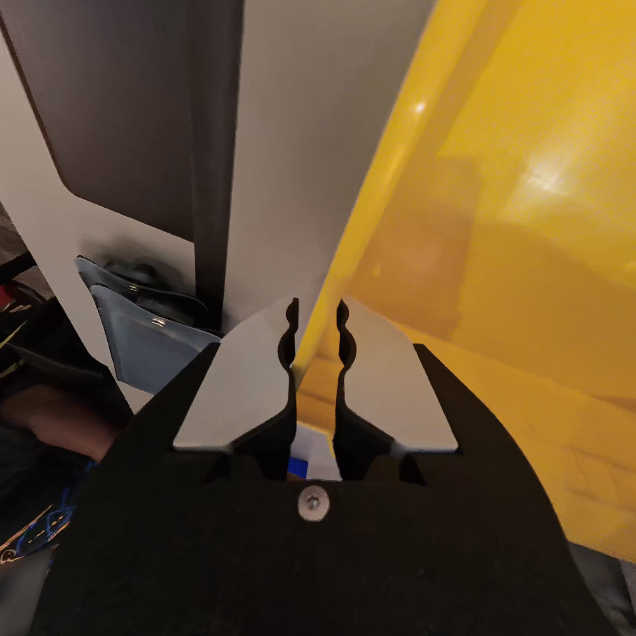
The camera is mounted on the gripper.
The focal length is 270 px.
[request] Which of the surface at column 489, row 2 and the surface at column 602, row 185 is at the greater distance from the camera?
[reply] surface at column 602, row 185
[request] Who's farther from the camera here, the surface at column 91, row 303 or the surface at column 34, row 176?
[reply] surface at column 91, row 303
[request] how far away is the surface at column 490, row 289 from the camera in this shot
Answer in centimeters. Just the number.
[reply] 16.3
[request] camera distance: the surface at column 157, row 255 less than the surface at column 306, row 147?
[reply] no
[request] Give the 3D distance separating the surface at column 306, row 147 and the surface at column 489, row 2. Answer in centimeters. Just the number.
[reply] 8.1
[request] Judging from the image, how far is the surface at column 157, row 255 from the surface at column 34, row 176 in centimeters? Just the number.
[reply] 8.8
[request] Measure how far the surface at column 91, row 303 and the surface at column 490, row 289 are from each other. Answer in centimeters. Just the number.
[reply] 35.7
